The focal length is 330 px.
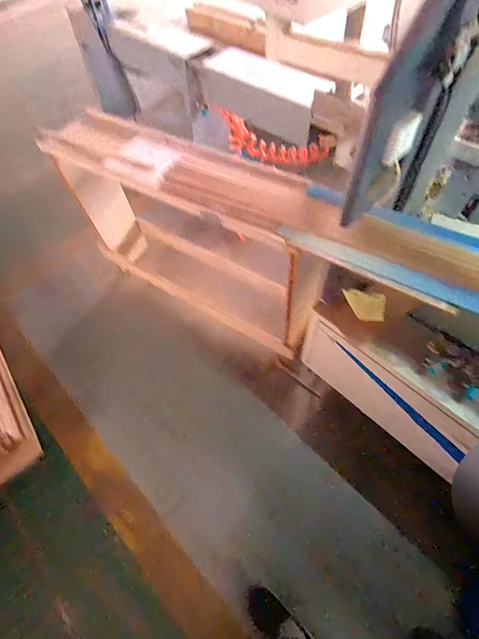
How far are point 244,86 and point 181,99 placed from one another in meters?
0.393

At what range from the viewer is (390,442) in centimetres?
132.6

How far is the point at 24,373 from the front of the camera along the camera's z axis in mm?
1583

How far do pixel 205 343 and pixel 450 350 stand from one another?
99.5 centimetres

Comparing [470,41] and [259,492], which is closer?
[470,41]

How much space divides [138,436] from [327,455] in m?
0.811

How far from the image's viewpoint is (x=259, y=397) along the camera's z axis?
4.980ft

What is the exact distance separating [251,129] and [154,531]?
1.810m

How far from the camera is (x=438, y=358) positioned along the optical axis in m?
0.928

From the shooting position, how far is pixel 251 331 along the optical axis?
1.518m

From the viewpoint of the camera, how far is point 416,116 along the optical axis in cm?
70.6

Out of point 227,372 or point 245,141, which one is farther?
point 245,141

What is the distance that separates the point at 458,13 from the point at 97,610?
1527mm

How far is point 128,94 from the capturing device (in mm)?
2280

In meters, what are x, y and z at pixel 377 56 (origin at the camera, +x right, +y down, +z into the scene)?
(0.327, -0.622, 0.776)

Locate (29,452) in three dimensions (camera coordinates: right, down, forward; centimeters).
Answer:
(-79.9, 50.6, 124.8)

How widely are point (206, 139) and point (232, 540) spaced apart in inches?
75.80

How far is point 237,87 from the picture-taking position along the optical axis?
4.930 feet

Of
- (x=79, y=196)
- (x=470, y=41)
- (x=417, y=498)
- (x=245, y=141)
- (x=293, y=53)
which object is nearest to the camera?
(x=470, y=41)

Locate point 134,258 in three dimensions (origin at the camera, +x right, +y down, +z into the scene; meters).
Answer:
(-0.564, -0.327, 1.755)

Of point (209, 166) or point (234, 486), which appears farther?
point (234, 486)

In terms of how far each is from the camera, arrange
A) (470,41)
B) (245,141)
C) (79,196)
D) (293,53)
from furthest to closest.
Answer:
1. (245,141)
2. (79,196)
3. (293,53)
4. (470,41)

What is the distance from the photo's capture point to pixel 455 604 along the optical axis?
3.265 feet
